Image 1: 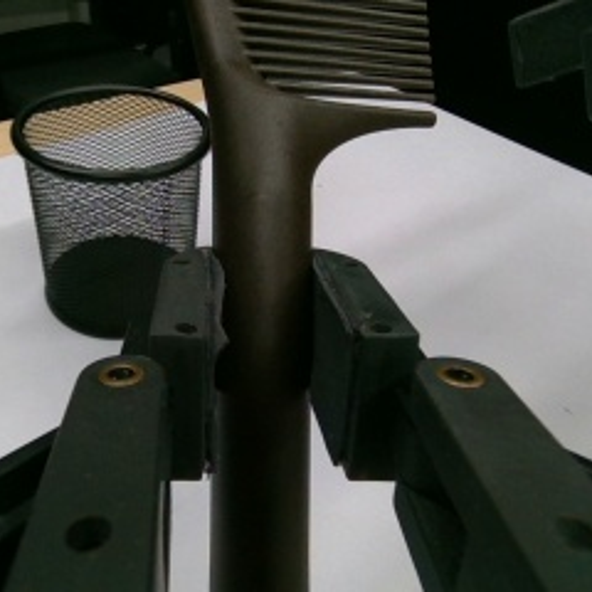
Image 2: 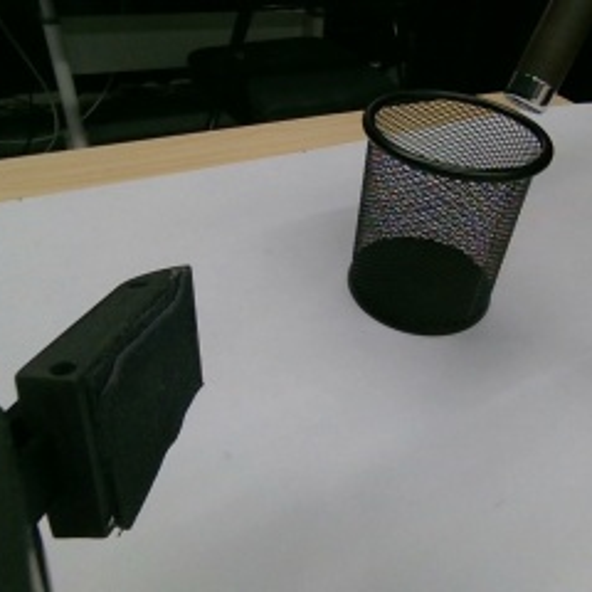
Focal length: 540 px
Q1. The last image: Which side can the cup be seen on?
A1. right

